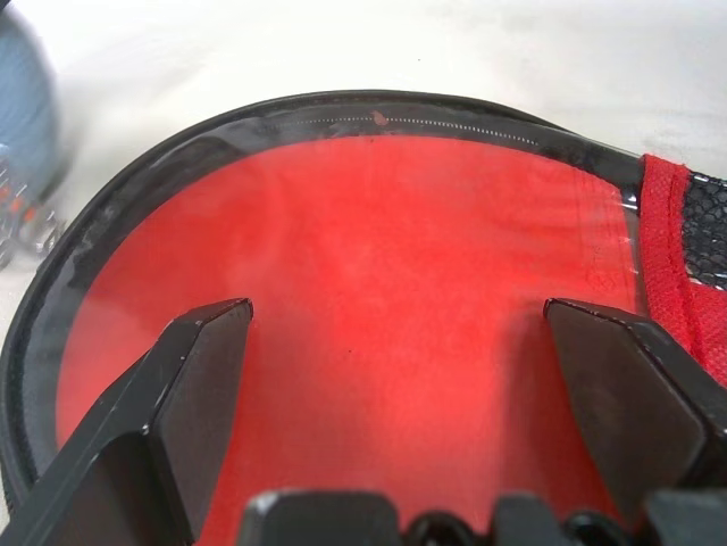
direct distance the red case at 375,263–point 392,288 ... 0.009 meters
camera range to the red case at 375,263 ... 0.116 meters
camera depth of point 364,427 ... 0.094 meters
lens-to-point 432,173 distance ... 0.132 meters
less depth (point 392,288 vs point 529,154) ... point 392,288
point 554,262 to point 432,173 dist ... 0.043 meters
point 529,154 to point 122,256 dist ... 0.118 meters
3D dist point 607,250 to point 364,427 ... 0.076 meters
